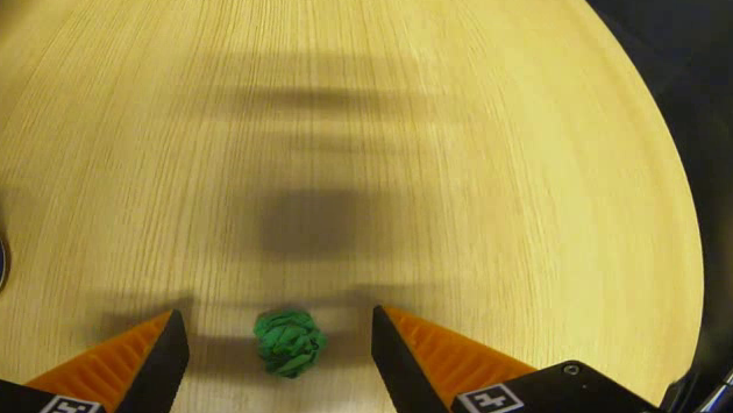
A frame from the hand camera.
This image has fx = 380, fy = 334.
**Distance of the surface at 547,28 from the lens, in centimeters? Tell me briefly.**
The surface at 547,28 sits about 31.9 cm away.

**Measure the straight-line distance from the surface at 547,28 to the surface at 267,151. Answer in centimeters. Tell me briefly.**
About 33.1 cm.

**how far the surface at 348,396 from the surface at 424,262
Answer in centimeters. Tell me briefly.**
Around 8.9 cm, point to point.

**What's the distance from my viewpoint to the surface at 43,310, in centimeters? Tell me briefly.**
The depth is 13.6 cm.

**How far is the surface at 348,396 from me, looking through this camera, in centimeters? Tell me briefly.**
It's 16.9 cm away.

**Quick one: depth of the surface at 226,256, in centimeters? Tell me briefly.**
Around 17.5 cm.

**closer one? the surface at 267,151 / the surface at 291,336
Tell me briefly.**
Pretty sure it's the surface at 291,336.

